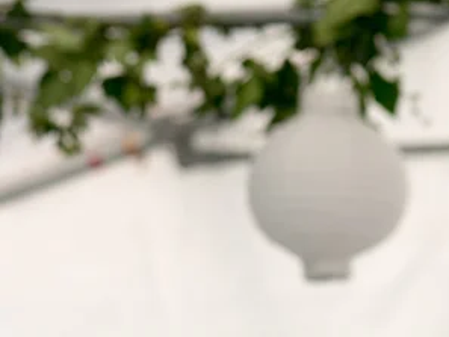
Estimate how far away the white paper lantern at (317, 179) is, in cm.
406.4
